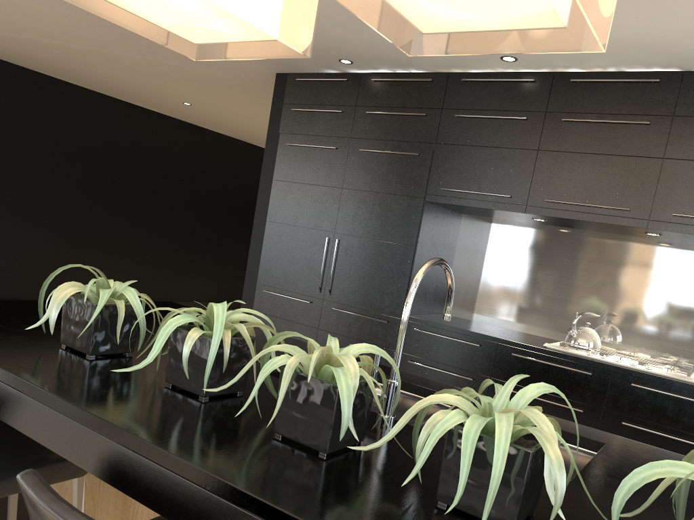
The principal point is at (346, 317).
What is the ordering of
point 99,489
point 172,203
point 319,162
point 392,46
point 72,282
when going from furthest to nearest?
1. point 172,203
2. point 319,162
3. point 392,46
4. point 99,489
5. point 72,282

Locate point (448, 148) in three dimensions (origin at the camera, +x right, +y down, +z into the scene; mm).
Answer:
(697, -1154, 4089)

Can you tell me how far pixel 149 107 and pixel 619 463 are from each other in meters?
7.79

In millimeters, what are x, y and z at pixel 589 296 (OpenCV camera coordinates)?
(1729, -145, 4258)

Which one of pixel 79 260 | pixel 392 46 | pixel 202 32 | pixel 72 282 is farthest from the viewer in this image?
pixel 79 260

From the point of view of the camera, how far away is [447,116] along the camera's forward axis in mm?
4091

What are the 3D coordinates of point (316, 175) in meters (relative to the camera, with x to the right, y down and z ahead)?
(-0.24, -1.12, 4.70)

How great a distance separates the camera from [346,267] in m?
4.56

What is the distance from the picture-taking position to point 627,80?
3.46 m

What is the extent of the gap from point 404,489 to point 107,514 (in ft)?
4.75

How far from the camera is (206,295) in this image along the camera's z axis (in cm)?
954

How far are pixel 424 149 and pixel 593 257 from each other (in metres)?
1.42

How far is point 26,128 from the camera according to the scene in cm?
672

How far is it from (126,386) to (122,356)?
292mm

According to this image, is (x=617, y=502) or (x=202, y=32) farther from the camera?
(x=202, y=32)

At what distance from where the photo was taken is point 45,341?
1678 millimetres

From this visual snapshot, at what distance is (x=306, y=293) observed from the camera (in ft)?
15.6

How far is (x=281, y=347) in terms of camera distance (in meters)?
1.27

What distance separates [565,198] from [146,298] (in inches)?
112

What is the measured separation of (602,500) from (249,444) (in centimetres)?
72

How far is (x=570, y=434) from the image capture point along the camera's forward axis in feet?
5.54

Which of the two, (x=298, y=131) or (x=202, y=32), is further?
(x=298, y=131)

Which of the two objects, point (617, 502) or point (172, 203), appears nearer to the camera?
point (617, 502)
